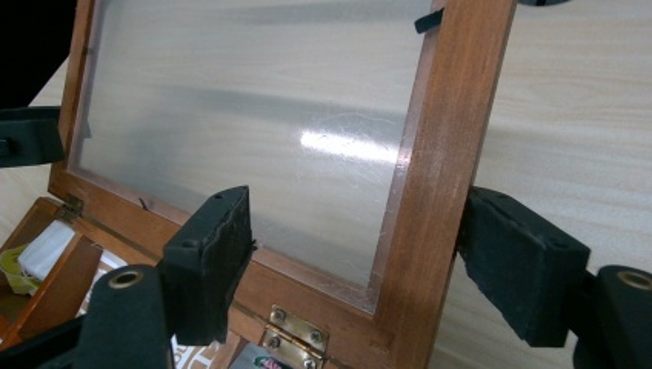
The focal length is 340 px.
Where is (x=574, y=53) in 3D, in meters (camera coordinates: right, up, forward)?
(0.134, 0.071, 0.178)

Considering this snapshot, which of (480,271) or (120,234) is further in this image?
(120,234)

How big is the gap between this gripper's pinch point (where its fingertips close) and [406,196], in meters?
0.027

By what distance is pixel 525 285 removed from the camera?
0.227 ft

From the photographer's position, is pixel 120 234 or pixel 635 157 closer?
pixel 635 157

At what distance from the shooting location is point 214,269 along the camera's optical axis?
70 mm

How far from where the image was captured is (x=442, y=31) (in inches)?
3.41

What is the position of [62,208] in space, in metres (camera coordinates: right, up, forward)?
(-0.164, -0.015, 0.206)

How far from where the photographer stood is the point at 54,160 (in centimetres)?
17.9

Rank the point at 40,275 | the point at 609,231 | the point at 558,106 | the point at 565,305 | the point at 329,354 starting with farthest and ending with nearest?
the point at 40,275 → the point at 558,106 → the point at 609,231 → the point at 329,354 → the point at 565,305

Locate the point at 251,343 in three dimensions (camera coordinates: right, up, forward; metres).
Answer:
(-0.028, -0.059, 0.124)

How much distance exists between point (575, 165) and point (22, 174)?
482 millimetres

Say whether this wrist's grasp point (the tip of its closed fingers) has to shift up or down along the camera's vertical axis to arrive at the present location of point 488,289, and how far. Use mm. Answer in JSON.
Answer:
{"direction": "down", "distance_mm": 19}

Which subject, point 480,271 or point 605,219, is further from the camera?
point 605,219

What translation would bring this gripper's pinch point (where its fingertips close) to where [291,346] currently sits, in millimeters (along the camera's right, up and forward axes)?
(-21, -49, 2)

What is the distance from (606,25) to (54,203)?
342mm

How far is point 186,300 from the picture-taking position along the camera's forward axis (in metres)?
0.067

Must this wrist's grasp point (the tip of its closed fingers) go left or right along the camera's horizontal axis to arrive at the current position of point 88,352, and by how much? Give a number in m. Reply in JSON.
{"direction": "left", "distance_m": 0.042}

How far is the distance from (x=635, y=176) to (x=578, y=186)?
21 millimetres

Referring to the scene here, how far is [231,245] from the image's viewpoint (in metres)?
0.080

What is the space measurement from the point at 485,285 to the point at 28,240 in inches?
10.63

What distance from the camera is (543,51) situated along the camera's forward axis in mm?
186

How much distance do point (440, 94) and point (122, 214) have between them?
17.5 cm

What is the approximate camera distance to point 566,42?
183 mm

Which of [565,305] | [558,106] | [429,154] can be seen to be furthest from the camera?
[558,106]

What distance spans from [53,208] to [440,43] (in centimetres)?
24.5

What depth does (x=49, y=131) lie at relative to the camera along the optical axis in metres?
0.175
